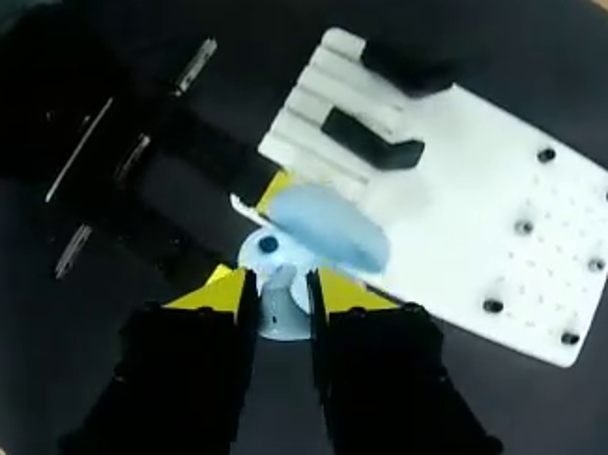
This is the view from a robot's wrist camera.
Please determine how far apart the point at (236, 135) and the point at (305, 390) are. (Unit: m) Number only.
0.189
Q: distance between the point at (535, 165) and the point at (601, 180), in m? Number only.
0.070
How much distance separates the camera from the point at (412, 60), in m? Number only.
0.250
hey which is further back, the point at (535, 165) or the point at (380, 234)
point at (535, 165)
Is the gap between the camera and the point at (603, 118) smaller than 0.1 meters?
no
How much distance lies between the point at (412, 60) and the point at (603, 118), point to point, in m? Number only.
0.197
